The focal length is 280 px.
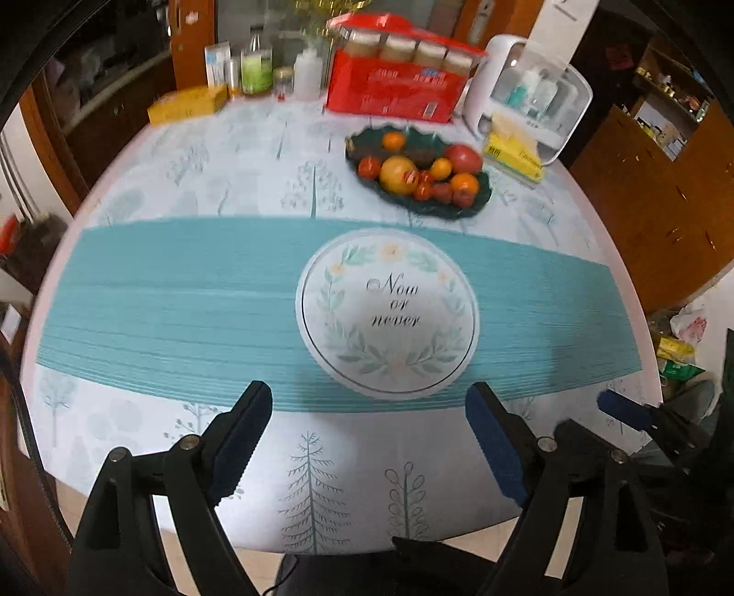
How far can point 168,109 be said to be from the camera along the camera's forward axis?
39.4cm

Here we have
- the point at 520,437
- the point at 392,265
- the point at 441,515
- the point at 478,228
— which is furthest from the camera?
the point at 478,228

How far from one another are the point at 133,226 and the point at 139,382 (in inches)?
9.24

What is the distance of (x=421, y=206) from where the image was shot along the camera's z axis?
35.1 centimetres

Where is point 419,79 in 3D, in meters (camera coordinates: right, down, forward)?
(0.108, -0.459, 0.412)

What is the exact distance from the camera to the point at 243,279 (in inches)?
11.26

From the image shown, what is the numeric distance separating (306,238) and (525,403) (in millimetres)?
322

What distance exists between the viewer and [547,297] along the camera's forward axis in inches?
13.84

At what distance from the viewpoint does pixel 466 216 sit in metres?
0.391

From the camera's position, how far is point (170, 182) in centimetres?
33.7

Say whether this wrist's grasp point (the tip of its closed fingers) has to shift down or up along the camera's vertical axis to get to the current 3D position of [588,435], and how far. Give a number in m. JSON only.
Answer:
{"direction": "down", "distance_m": 0.038}

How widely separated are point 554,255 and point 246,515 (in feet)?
1.816

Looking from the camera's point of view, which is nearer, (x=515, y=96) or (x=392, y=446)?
(x=392, y=446)

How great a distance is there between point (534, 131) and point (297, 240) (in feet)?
1.925

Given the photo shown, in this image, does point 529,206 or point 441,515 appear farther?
point 529,206

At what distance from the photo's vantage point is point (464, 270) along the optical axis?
13.45 inches

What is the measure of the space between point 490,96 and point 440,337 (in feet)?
1.773

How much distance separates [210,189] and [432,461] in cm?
44.4

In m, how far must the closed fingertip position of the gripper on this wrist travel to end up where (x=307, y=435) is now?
0.134

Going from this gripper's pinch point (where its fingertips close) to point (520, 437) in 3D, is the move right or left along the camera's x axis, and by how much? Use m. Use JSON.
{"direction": "right", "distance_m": 0.050}

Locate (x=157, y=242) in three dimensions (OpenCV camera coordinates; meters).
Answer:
(-0.271, -0.089, 0.287)

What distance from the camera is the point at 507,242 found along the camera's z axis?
386 mm

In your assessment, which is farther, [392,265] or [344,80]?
[344,80]

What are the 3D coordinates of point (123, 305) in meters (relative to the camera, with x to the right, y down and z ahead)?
(-0.287, -0.007, 0.244)

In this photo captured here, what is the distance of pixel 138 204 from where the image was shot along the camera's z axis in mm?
310

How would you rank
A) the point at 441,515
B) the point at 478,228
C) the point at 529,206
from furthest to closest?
the point at 529,206 > the point at 478,228 > the point at 441,515

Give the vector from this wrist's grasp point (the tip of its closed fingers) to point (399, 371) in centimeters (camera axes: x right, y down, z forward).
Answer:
(3.4, 2.4, 13.9)
